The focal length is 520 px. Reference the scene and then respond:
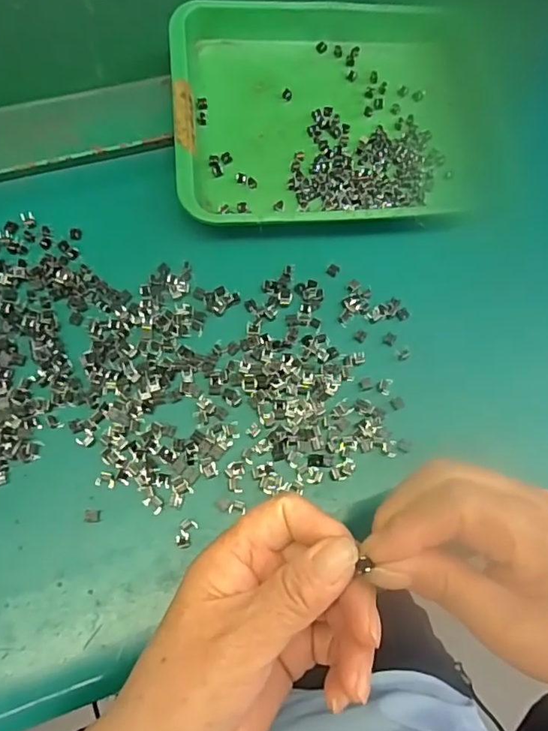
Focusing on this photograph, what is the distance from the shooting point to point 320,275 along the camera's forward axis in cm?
32.2

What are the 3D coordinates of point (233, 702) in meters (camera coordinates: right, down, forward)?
(-0.014, 0.121, 0.185)

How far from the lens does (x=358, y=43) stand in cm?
37.4

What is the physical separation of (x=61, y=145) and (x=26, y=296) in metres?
0.108

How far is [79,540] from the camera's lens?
0.259m

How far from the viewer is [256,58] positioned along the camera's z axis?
36.7cm

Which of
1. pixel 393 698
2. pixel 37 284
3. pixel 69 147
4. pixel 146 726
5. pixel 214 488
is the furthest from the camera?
pixel 393 698

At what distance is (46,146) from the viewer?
33.4cm

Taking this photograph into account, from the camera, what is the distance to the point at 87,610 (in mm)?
247

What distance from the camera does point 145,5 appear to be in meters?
0.407

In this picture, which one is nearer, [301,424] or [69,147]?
[301,424]

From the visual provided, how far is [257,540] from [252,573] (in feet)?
0.044

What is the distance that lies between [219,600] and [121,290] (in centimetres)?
18.4

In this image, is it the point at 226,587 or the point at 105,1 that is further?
the point at 105,1

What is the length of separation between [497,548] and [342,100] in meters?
0.307

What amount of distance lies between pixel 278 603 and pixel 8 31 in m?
0.428

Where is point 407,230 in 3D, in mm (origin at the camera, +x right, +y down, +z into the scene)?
(84, -84, 326)

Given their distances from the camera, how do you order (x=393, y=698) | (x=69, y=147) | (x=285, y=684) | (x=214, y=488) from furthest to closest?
(x=393, y=698) > (x=69, y=147) > (x=214, y=488) > (x=285, y=684)

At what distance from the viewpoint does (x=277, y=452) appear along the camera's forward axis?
0.916ft

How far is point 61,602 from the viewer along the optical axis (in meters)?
0.248

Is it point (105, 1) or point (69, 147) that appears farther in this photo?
point (105, 1)

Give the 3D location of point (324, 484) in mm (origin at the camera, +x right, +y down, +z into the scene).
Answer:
(27, 63, 276)

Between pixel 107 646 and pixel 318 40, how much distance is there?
0.403 m
